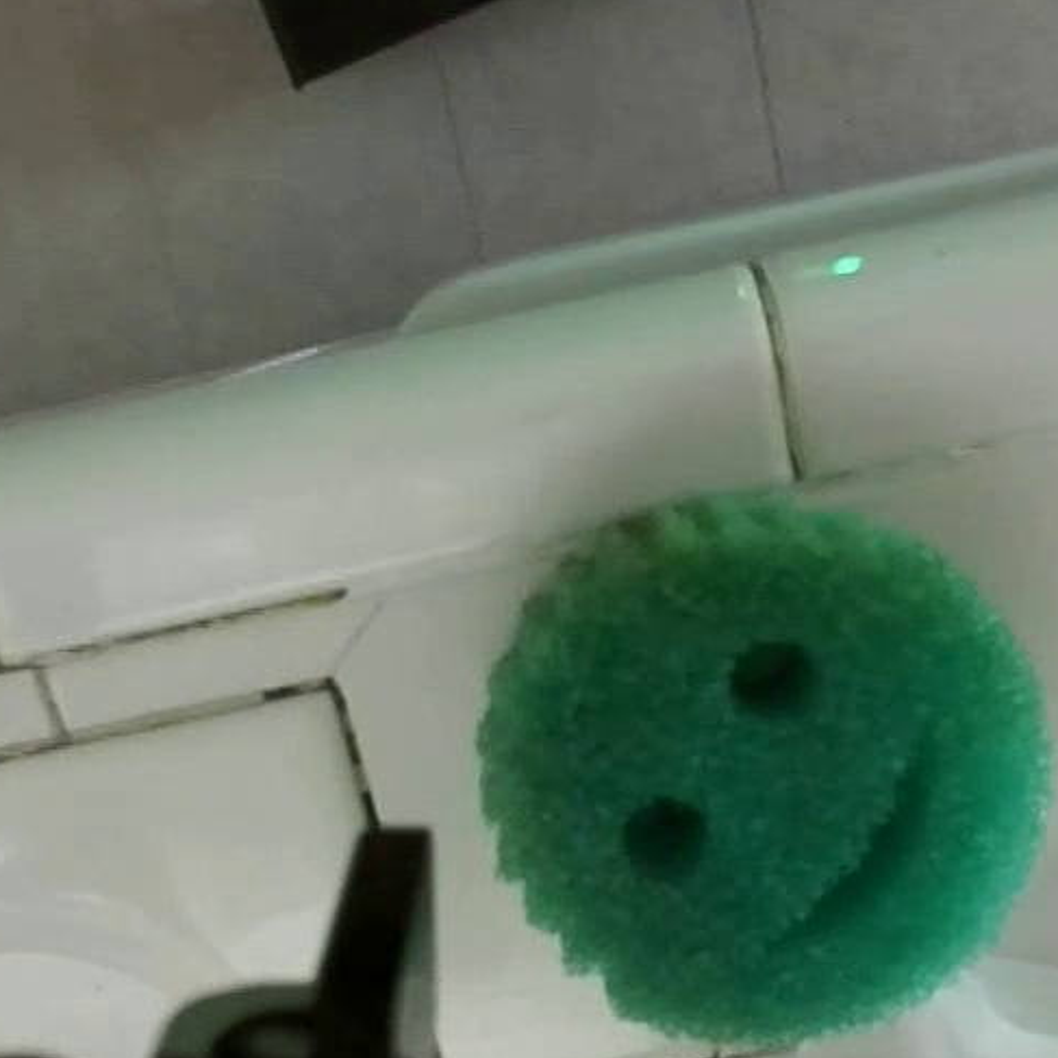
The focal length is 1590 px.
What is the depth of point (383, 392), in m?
0.293
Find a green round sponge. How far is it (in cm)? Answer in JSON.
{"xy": [767, 767], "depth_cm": 27.0}
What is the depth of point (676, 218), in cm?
117.9
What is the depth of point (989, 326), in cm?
29.0
